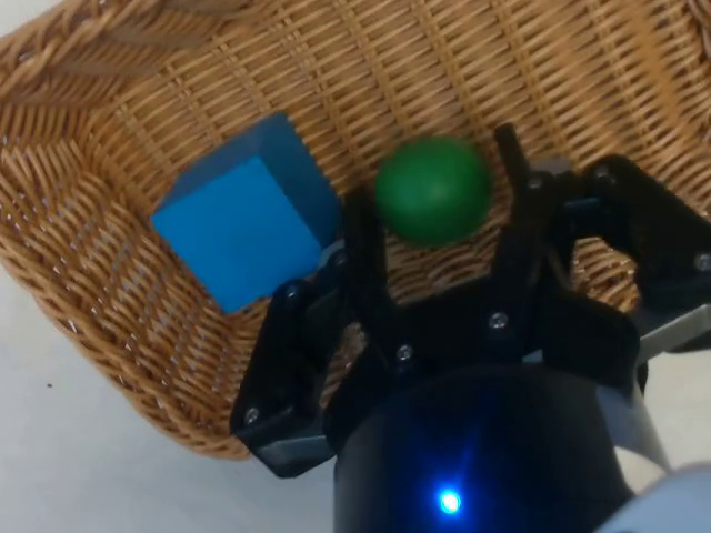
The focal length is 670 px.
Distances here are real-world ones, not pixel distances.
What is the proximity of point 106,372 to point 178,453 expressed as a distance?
13.6cm

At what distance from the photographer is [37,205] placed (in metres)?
0.27

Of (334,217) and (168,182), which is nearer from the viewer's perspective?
(334,217)

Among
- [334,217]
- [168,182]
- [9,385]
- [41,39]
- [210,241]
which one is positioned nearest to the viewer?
[41,39]

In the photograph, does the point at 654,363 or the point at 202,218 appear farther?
the point at 654,363

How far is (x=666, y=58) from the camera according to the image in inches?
10.06

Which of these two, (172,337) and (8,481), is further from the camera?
(8,481)

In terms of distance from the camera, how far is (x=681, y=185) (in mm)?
280

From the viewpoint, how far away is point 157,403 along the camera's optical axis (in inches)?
11.68

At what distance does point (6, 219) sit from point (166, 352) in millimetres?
87

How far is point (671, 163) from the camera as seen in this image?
0.27 m

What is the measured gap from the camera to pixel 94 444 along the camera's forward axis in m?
0.40

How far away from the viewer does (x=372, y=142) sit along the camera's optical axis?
0.28 m

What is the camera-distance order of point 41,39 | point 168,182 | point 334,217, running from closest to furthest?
1. point 41,39
2. point 334,217
3. point 168,182

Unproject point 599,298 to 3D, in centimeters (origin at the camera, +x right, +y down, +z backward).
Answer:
(9.1, 0.7, -25.7)

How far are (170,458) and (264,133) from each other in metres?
0.24

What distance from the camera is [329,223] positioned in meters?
0.26

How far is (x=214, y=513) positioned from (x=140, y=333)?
0.19 metres

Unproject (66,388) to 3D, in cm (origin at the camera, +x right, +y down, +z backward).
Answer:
(-16.3, 6.1, -38.1)

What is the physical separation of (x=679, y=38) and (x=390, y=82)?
0.11 meters

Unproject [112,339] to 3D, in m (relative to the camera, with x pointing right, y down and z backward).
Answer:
(-0.103, 0.025, -0.285)

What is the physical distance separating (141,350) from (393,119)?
0.15 metres

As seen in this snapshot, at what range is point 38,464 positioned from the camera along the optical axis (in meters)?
0.42
